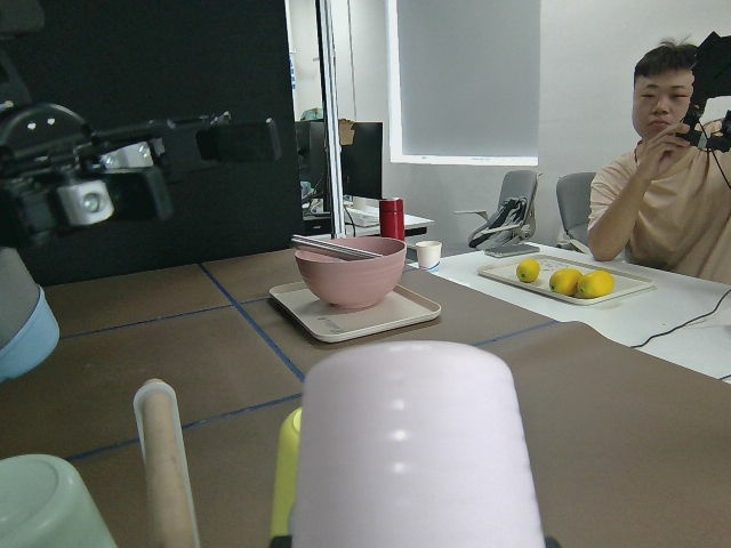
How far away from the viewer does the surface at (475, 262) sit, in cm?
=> 158.4 cm
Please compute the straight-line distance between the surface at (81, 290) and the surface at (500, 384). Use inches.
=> 47.8 in
